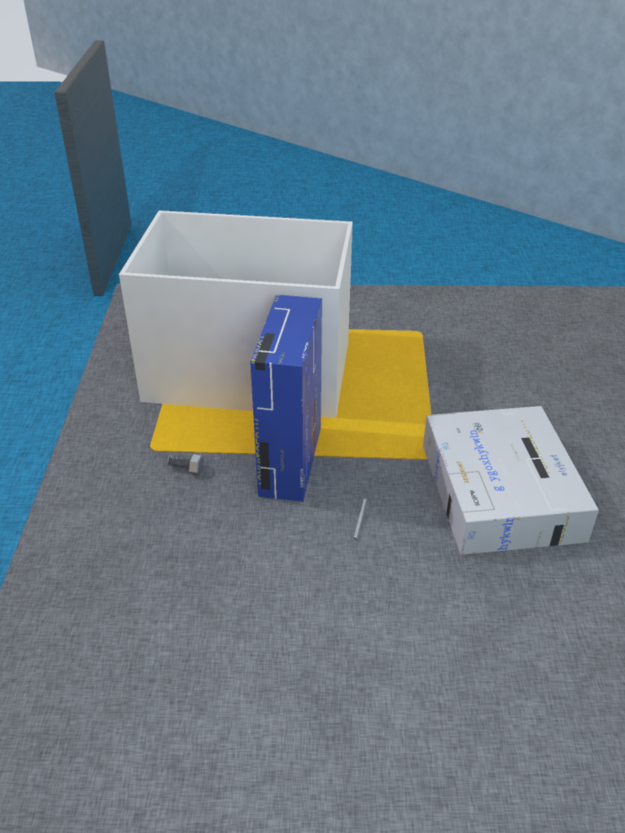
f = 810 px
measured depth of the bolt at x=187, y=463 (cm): 111.3
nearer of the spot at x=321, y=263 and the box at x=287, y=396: box at x=287, y=396
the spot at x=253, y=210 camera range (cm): 381.1
